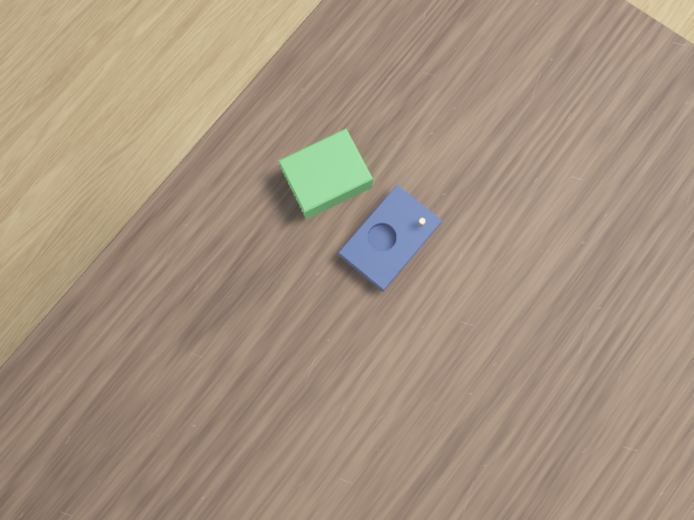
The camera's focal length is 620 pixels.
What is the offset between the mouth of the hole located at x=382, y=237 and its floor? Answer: 8 millimeters
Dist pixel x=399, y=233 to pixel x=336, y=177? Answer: 77 millimeters
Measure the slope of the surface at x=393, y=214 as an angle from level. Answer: 0°
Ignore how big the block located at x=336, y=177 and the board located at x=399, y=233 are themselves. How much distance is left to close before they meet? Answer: 18 millimeters
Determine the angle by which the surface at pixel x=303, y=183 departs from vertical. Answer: 90°
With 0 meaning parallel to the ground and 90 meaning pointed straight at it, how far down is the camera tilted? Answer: 79°
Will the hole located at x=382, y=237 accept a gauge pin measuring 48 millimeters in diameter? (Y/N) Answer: N
